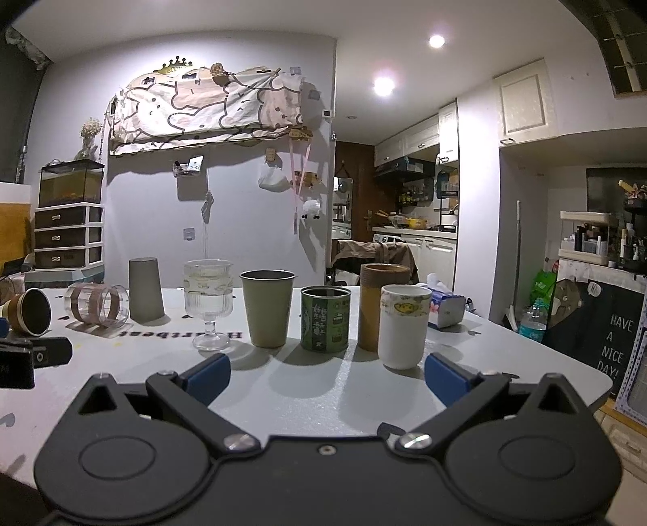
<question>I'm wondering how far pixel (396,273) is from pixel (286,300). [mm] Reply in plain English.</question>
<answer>The distance of pixel (286,300) from pixel (396,273) is about 153 mm.</answer>
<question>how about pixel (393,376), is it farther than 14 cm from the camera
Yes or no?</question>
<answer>Yes</answer>
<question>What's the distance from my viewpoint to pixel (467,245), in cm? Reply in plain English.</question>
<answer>In camera coordinates, pixel (467,245) has a depth of 189.1 cm.</answer>
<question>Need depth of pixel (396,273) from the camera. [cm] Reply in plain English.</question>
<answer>From the lens, pixel (396,273) is about 39.5 cm away.</answer>
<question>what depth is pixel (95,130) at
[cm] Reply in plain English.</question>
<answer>In this image, the depth of pixel (95,130) is roughly 94.2 cm.</answer>
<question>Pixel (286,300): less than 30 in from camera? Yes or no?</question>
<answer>Yes</answer>
